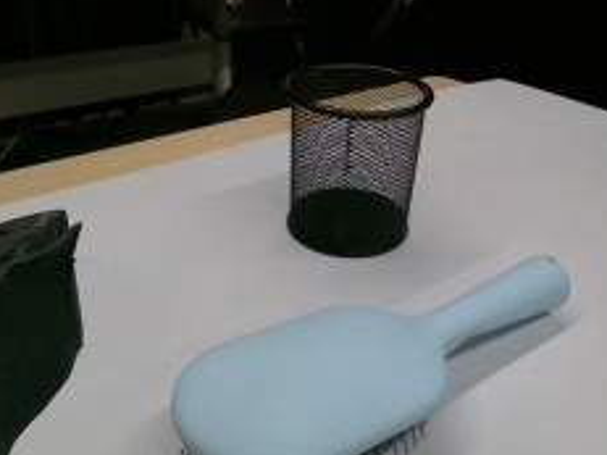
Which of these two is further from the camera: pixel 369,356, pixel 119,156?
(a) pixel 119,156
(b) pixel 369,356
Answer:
(a)
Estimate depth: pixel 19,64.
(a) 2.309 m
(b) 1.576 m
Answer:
(b)
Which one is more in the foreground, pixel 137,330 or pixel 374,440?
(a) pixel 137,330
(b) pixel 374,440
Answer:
(b)
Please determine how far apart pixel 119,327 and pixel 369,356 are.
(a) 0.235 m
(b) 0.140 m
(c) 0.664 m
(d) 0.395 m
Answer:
(b)
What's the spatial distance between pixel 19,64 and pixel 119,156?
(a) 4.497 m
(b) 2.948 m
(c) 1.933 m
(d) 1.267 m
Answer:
(d)
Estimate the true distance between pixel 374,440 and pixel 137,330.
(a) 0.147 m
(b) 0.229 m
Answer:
(a)
